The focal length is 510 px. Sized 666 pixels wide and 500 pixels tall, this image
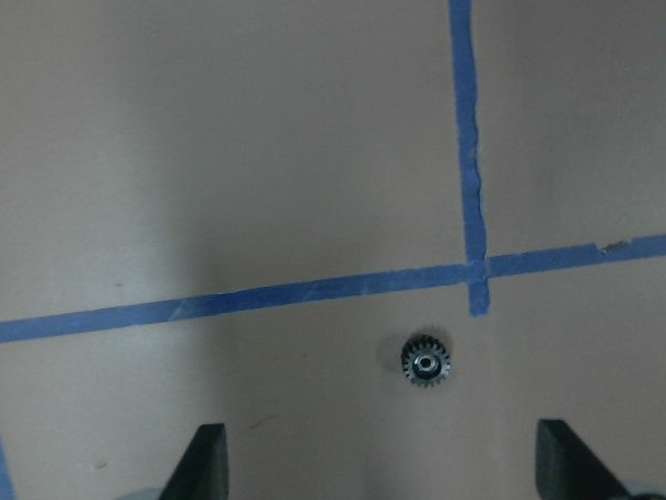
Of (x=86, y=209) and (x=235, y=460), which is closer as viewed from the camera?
(x=86, y=209)

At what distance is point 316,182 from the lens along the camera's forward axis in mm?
225

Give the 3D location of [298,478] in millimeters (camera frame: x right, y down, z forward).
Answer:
(-17, 113, 252)

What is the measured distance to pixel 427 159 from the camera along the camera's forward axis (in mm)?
222

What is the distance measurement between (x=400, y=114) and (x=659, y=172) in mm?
118

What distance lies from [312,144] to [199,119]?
0.050 m

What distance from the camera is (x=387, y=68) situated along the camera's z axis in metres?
0.216

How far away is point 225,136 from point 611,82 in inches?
6.61

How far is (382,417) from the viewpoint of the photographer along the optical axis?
0.245 metres

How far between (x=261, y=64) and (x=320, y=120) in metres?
0.034

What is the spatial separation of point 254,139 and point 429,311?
0.364 ft

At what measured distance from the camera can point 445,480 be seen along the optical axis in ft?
0.825

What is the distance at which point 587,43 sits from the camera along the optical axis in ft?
0.699

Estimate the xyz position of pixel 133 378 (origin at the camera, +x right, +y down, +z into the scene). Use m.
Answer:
(-0.095, 0.061, 0.242)

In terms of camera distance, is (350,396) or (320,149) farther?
(350,396)

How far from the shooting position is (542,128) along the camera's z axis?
0.220 meters

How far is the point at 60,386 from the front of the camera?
0.243 meters

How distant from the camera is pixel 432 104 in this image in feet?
0.716

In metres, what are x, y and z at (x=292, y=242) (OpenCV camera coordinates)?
(-0.018, -0.003, 0.230)

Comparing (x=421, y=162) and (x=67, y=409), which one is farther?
(x=67, y=409)

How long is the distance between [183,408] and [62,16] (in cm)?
18.2
